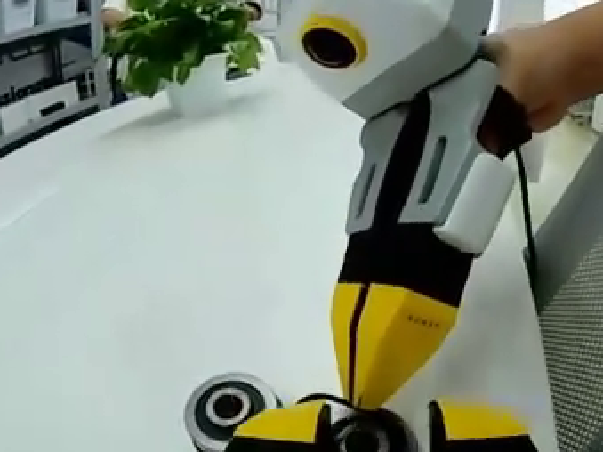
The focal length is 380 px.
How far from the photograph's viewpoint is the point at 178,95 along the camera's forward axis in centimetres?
76.7

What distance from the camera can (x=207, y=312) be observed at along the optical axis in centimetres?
22.9

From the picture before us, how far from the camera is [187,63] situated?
0.70m

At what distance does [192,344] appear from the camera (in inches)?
8.10

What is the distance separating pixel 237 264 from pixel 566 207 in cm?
24.7

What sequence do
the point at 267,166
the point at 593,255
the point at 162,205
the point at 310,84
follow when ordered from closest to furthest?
1. the point at 593,255
2. the point at 162,205
3. the point at 267,166
4. the point at 310,84

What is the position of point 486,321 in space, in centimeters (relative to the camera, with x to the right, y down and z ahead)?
(10.5, 5.6, 19.3)

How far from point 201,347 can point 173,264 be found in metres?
0.10

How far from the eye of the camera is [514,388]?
0.15 meters

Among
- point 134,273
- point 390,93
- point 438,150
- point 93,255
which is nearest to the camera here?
point 438,150

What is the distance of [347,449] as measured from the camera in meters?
0.12

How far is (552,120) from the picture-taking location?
0.558ft

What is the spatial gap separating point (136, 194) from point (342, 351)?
36.0 cm

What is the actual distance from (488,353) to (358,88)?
0.488 feet

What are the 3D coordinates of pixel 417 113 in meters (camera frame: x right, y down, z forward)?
(0.047, -0.048, 0.149)

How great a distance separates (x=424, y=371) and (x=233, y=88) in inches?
43.26

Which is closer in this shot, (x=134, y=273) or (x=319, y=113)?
(x=134, y=273)

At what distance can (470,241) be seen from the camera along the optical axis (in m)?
0.11

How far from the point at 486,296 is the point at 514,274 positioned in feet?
0.11

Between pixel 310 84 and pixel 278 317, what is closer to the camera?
pixel 278 317

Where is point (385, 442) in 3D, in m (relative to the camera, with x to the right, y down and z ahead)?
(0.027, 0.082, 0.123)

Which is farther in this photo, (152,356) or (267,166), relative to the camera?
(267,166)

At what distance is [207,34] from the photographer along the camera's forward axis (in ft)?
2.25
